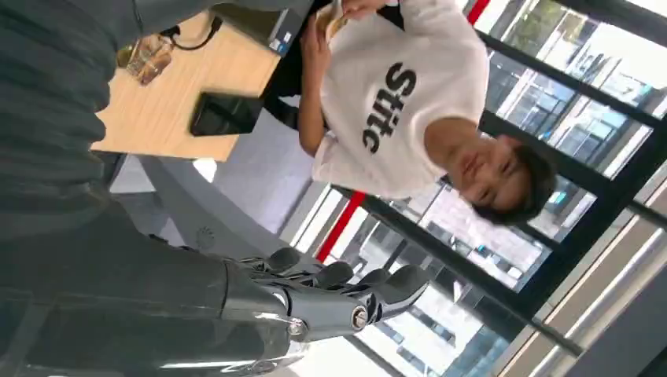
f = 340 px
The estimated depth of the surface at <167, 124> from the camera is 51.4 centimetres.
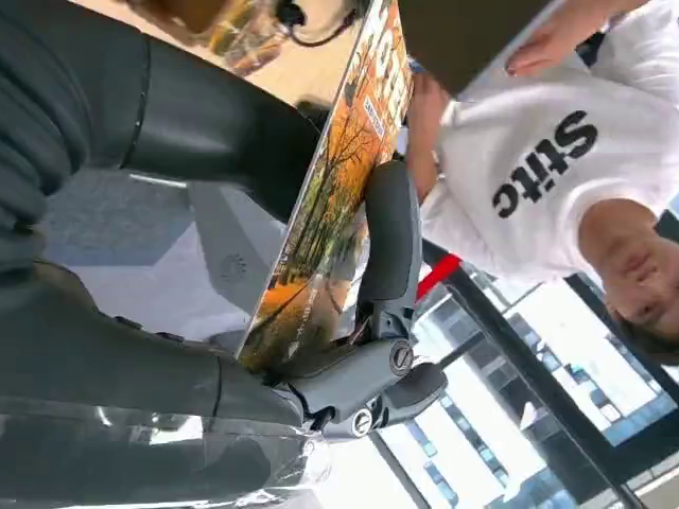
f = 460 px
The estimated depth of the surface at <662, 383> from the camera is 290.1 centimetres.
